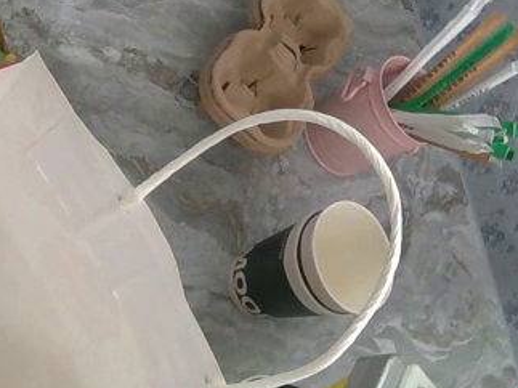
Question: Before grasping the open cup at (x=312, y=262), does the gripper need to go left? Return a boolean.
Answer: False

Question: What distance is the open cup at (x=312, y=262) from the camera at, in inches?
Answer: 18.0 in

